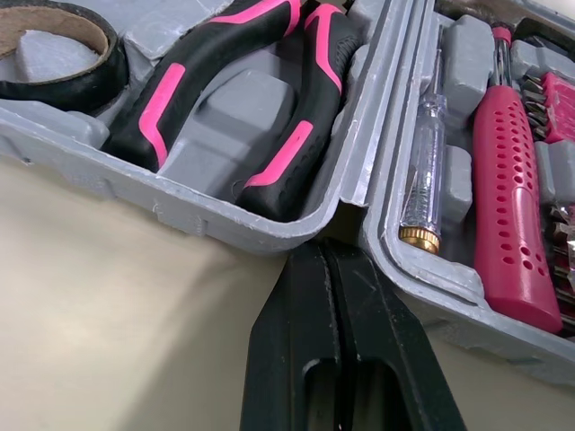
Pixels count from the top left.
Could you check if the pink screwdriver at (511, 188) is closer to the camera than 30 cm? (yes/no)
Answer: yes
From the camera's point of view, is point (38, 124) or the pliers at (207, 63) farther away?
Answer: the pliers at (207, 63)
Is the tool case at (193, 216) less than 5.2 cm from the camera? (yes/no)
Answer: no
